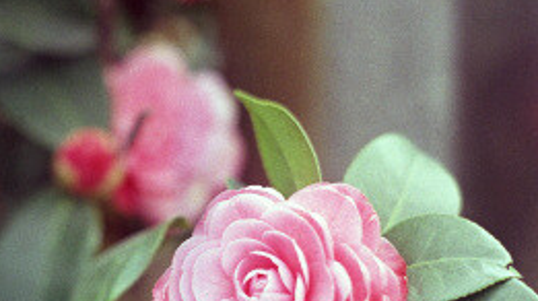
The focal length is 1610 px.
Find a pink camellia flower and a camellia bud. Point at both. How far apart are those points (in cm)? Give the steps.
Pink camellia flower: pixel (285, 299), depth ≈ 43.5 cm
Camellia bud: pixel (89, 163), depth ≈ 60.3 cm
Difference in the image plane ≈ 7.6 cm
Depth difference = 60.3 − 43.5 = 16.8 cm
Straight-line distance = √(difference in the image plane² + depth difference²) = √(7.6² + 16.8²) = 18.4 cm
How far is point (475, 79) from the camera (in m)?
0.641
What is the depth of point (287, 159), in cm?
46.0
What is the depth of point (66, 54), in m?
0.618
